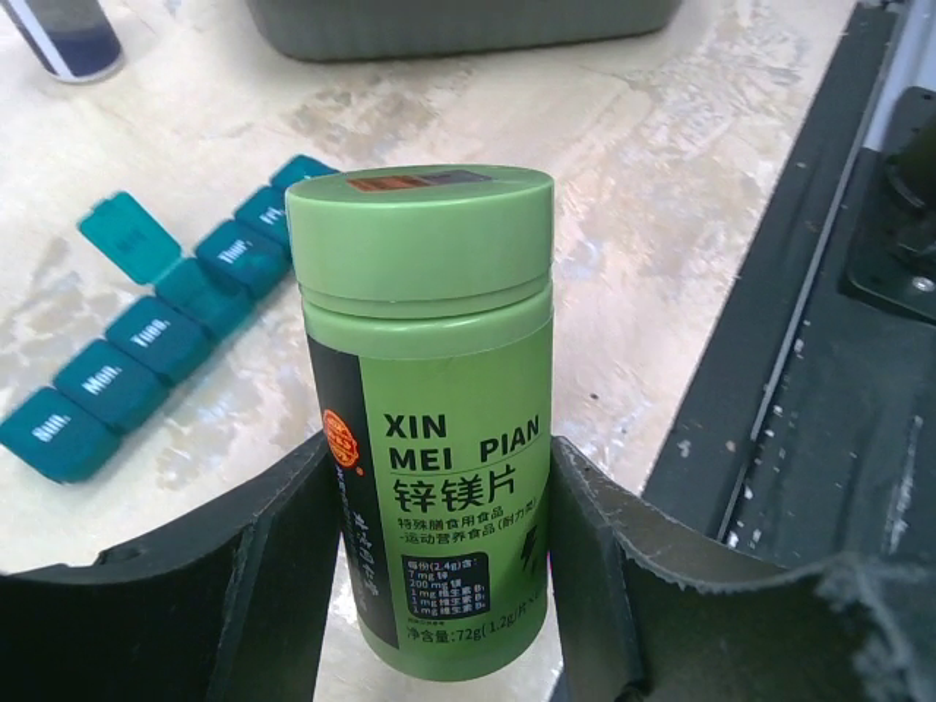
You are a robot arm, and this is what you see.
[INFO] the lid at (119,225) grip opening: 1.1 in.
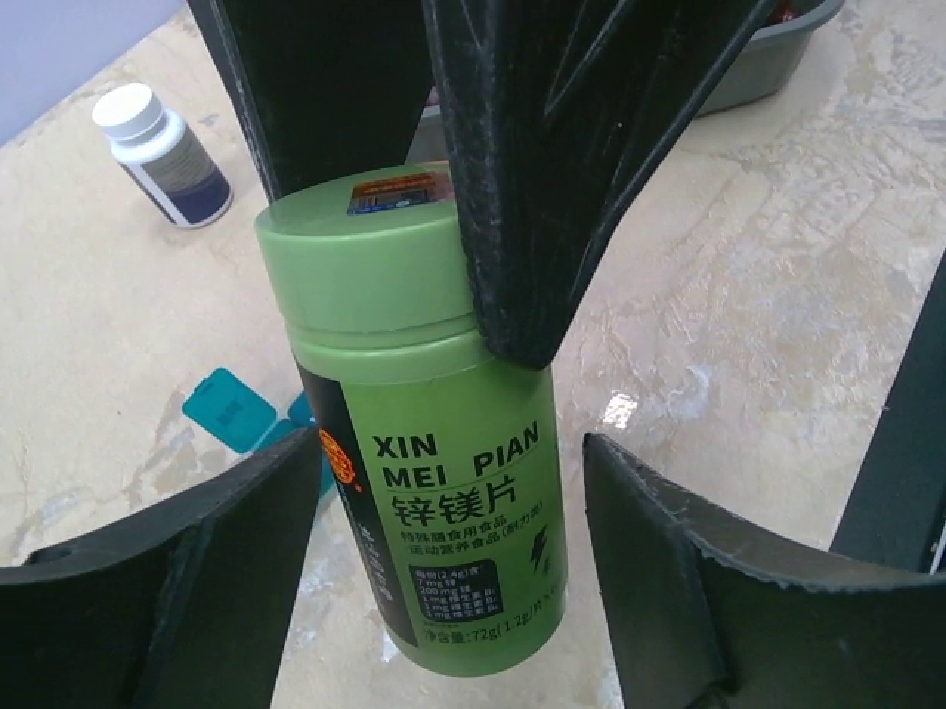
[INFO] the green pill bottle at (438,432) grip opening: 1.7 in.
